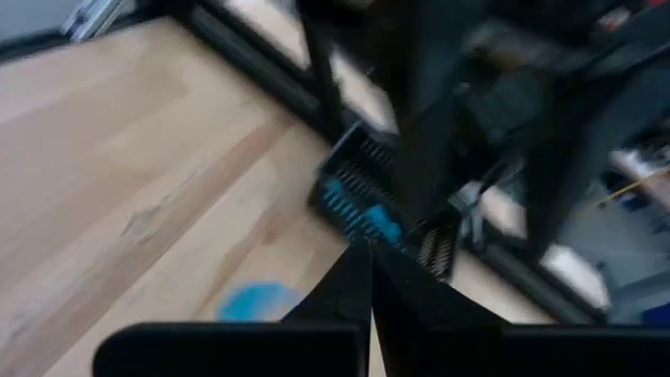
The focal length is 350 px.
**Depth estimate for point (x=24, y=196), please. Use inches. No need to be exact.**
8 inches

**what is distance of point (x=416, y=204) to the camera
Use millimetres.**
116 millimetres

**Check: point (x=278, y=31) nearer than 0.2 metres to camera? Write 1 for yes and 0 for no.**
0

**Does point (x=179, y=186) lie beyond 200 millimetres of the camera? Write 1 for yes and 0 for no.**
1

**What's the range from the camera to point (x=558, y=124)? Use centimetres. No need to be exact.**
14 centimetres

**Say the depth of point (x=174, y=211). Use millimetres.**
261 millimetres

